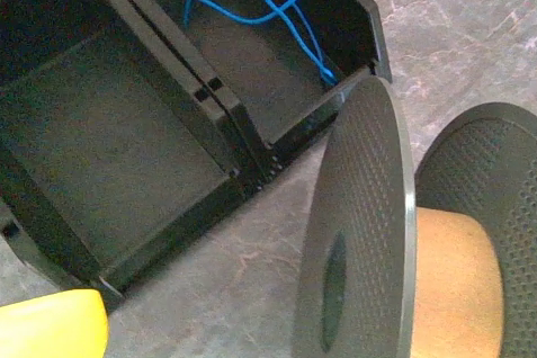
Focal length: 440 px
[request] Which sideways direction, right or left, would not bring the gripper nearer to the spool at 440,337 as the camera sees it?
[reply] Left
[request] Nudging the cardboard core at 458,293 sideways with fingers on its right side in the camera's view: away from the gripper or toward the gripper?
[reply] Toward the gripper
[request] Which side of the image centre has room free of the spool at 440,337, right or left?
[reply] Left
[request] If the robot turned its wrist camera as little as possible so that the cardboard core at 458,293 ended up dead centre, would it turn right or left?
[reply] Right
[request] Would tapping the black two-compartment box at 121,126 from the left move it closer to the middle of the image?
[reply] Yes
